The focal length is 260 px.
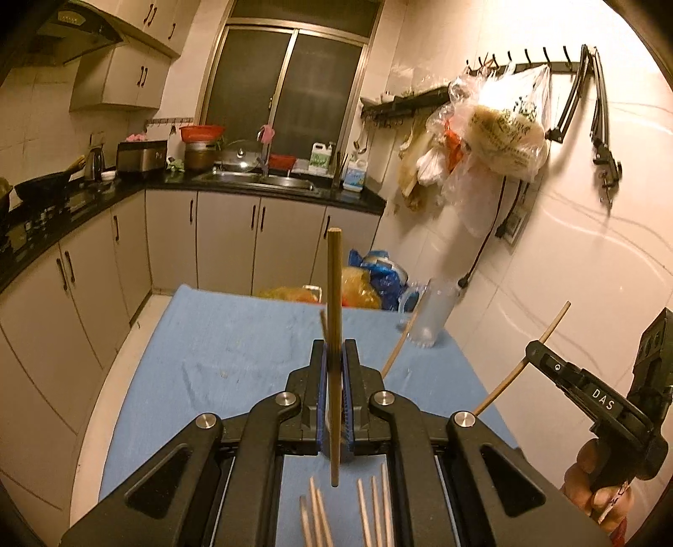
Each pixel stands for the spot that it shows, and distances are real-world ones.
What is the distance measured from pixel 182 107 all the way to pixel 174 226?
0.949 metres

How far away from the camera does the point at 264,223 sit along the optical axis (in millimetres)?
1395

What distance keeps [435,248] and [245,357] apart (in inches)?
31.95

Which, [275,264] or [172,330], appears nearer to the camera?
[172,330]

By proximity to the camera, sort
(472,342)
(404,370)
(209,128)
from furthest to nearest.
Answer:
(209,128) → (472,342) → (404,370)

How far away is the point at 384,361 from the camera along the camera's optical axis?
0.516 m

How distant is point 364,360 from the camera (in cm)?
50.6

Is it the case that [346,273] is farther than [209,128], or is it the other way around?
[209,128]

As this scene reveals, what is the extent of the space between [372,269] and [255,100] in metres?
1.553

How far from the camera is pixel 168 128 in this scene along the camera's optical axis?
1.363 meters

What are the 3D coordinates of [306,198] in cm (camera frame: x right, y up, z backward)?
(-15.9, 44.7, -137.0)

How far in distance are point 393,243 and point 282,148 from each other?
114.9 centimetres

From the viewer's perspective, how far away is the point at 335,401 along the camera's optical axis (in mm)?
118

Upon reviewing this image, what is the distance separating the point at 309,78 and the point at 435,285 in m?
1.838

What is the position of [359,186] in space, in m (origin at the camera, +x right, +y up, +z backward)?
(0.171, 0.668, -1.753)

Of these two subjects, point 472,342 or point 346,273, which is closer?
point 472,342

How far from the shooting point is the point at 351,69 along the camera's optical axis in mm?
1496

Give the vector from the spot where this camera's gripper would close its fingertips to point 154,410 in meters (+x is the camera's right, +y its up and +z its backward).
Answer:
(-0.271, -0.160, -0.152)

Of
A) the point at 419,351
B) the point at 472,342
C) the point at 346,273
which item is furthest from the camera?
the point at 346,273

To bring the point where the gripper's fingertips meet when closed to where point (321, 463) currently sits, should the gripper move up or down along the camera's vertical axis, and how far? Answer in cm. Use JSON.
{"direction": "down", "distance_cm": 22.3}

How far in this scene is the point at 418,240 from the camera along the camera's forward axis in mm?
1090

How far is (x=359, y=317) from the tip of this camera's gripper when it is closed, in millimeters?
508

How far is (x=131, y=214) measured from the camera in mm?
1029

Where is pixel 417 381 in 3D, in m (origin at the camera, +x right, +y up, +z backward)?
(0.168, -0.206, -0.479)

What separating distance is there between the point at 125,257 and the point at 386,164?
158.8 cm

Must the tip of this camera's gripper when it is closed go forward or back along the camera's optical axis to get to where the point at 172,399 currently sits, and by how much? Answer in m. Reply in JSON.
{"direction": "forward", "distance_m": 0.181}

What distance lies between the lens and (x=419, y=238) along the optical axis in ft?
3.552
